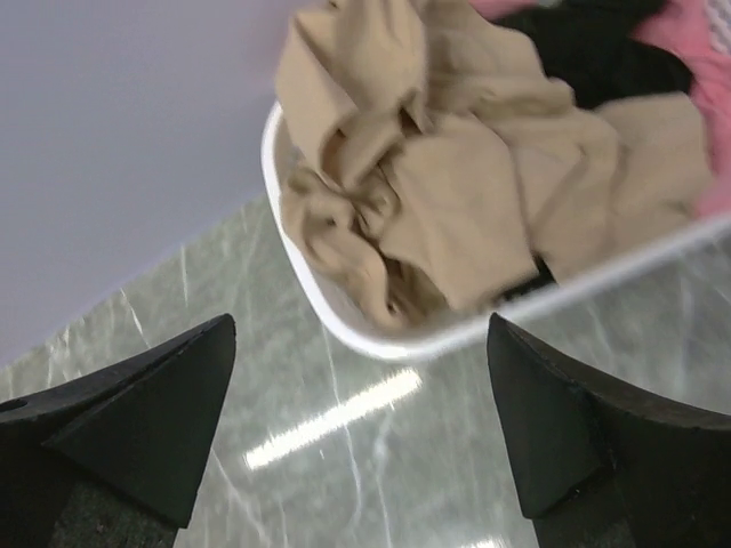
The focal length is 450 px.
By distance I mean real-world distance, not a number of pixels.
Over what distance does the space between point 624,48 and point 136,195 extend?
0.403 metres

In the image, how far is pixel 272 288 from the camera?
0.432 m

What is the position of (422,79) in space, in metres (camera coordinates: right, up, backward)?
(0.028, 0.115, -0.268)

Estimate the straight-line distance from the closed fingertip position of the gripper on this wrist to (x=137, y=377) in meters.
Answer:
0.072

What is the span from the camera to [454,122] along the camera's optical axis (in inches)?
11.94

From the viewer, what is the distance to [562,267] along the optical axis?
0.292 meters

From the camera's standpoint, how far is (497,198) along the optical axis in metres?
0.286

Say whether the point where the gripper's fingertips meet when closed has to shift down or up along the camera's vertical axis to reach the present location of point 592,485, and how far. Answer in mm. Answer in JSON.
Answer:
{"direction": "down", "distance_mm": 18}

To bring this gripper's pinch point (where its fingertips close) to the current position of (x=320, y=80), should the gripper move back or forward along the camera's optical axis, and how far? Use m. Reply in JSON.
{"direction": "forward", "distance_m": 0.120}

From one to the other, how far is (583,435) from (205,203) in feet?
1.383

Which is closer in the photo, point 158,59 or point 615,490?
point 615,490

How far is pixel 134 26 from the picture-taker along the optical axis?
0.251 m

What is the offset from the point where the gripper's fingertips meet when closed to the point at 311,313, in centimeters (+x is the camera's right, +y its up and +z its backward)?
(-5.4, -2.0, -26.7)

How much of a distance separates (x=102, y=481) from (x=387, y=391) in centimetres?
32.0

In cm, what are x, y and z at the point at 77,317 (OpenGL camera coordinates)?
(-33.9, -5.2, -50.6)

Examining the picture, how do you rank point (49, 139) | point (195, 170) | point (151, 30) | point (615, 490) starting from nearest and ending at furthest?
1. point (615, 490)
2. point (151, 30)
3. point (49, 139)
4. point (195, 170)

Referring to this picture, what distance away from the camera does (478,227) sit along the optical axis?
288 mm

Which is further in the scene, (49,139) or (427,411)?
(427,411)

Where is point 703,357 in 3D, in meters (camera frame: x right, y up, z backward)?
(0.235, -0.062, -0.318)

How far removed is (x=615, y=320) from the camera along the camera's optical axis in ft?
1.111

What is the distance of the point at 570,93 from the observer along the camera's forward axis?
298mm

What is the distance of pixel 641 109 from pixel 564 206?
0.330ft

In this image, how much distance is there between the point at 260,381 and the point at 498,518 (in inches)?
9.26

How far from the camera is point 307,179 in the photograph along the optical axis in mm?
331

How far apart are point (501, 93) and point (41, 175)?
0.328 meters

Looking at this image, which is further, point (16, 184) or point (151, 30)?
point (16, 184)

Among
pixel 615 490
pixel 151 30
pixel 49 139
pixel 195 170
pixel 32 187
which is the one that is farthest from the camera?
pixel 195 170
